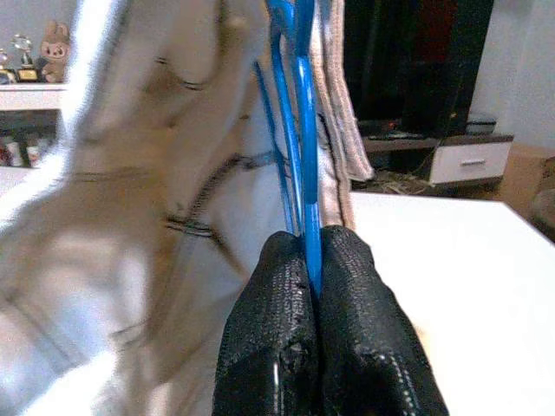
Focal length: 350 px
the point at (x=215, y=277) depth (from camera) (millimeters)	167
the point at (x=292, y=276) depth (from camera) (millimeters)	72
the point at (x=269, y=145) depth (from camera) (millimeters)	147
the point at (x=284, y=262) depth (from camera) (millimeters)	75
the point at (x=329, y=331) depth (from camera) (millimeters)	62
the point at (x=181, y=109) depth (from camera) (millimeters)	132
